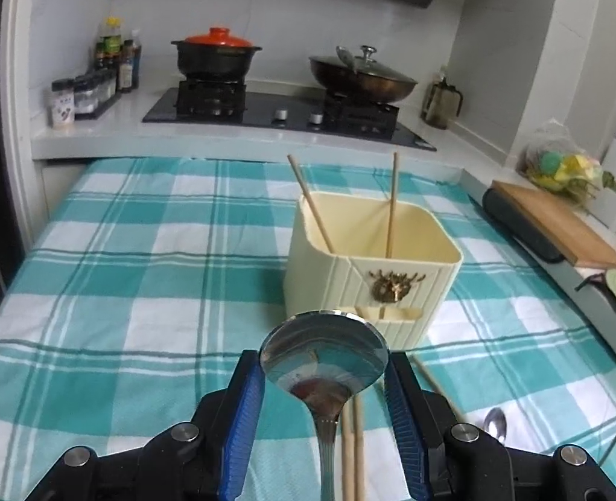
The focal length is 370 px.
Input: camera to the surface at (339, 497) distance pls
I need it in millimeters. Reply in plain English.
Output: The distance between the lens and the surface at (339, 497) is 252mm.
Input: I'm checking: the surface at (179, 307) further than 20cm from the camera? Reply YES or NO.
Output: YES
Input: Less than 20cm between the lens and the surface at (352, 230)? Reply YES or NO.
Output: NO
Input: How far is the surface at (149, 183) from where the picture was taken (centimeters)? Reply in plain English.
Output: The surface at (149, 183) lies at roughly 63.6cm from the camera.
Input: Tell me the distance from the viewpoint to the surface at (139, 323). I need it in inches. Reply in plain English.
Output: The camera sees the surface at (139, 323) at a depth of 14.6in.
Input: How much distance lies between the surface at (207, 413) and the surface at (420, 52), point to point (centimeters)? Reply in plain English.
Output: Straight-line distance, the surface at (207, 413) to the surface at (420, 52): 146.7cm.
